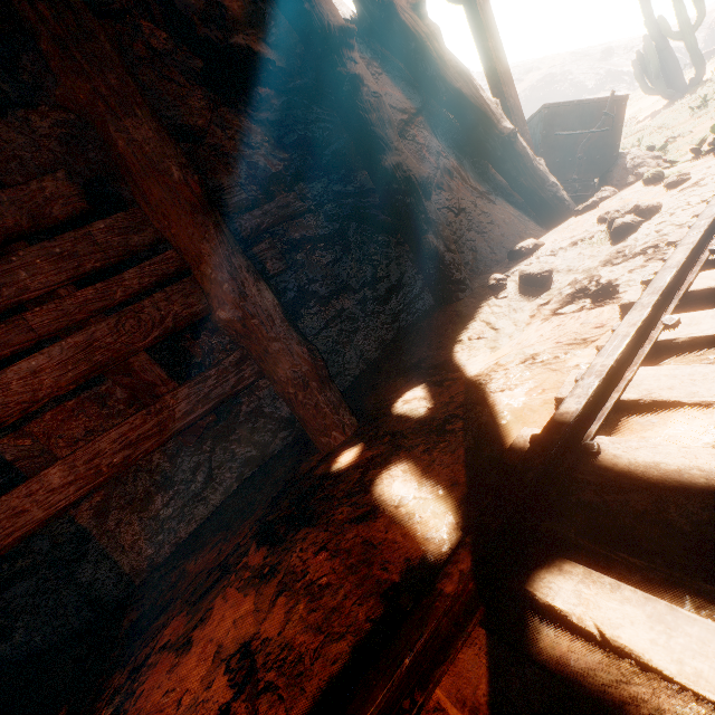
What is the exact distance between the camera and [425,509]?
4.63 ft

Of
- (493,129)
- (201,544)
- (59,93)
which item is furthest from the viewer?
(493,129)

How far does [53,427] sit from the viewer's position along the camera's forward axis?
239 cm

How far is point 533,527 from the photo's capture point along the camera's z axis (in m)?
1.10

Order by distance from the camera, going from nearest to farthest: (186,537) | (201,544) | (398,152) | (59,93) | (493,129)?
(59,93) < (201,544) < (186,537) < (398,152) < (493,129)

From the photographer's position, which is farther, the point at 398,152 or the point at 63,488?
the point at 398,152

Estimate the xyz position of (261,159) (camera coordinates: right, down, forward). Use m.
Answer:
(-0.79, -1.64, 2.96)

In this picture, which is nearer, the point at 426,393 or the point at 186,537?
the point at 426,393

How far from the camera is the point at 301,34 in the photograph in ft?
9.78

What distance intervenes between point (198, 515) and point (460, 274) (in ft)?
10.2

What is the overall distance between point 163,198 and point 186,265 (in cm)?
41

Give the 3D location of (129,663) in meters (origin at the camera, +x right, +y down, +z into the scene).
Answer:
(-1.10, 1.47, 1.72)

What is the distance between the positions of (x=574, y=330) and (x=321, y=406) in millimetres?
1604

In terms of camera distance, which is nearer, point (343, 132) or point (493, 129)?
point (343, 132)

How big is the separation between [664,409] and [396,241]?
112 inches

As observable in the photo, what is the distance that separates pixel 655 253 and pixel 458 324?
55.0 inches

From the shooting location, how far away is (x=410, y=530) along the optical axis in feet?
4.41

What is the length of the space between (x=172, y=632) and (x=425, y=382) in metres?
1.97

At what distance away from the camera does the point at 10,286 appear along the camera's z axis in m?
1.85

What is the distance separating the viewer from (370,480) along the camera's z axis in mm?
1702

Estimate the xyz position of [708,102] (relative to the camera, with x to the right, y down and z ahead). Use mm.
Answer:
(9805, -7124, 9977)

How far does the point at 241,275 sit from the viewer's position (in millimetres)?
2127

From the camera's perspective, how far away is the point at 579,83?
4125 centimetres
